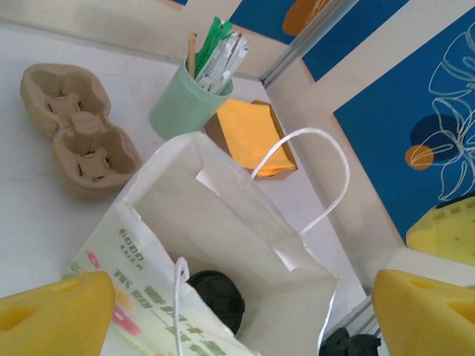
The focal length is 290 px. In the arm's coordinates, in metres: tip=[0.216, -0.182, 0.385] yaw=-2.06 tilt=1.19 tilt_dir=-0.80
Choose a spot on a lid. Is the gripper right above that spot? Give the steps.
Lid: pixel (217, 297)
Going straight down, the gripper lands: below the image
Gap right in the image ~ 0.136 m
Gap up in the image ~ 0.066 m
Image right, in the arm's axes = (cos(yaw), sin(yaw)) = (cos(-2.06), sin(-2.06)) = (-0.470, -0.883)
Image up, in the arm's axes = (-sin(yaw), cos(yaw)) = (0.883, -0.470)
Move = gap right * image right + gap up * image up = 0.136 * (-0.470, -0.883) + 0.066 * (0.883, -0.470) = (-0.006, -0.151) m
Goal = tip + move = (0.216, -0.182) + (-0.006, -0.151) = (0.210, -0.333) m
Length of the move = sqrt((-0.006)**2 + (-0.151)**2) = 0.151 m
Lined up (within 0.02 m)? 0.151 >= 0.02, so no
